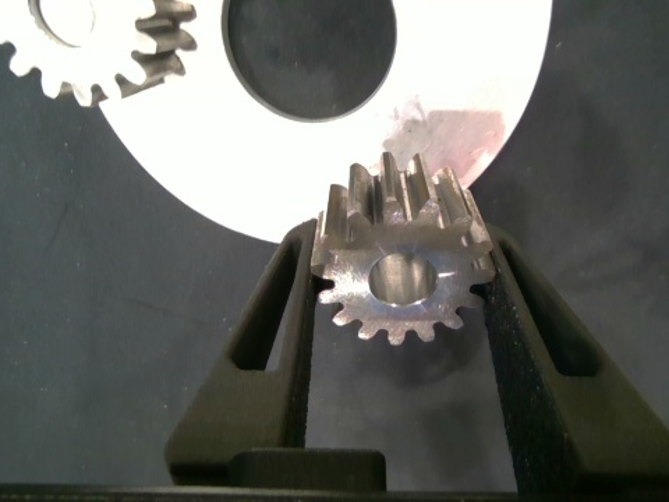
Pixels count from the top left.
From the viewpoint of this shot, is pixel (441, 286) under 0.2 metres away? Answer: Yes.
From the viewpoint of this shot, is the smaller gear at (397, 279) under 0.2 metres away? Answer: Yes.
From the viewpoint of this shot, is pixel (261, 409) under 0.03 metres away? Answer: No.
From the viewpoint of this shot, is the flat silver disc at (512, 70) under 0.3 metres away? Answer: Yes.
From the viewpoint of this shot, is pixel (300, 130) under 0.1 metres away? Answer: No.
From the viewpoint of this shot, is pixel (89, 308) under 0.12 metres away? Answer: No.
